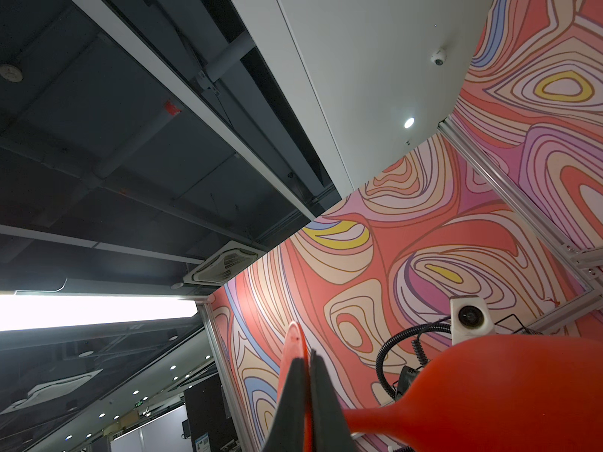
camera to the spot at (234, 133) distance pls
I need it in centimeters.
184.2 centimeters or so.
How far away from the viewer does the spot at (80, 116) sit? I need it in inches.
It's about 78.7 inches away.
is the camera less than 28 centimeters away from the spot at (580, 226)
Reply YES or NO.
NO
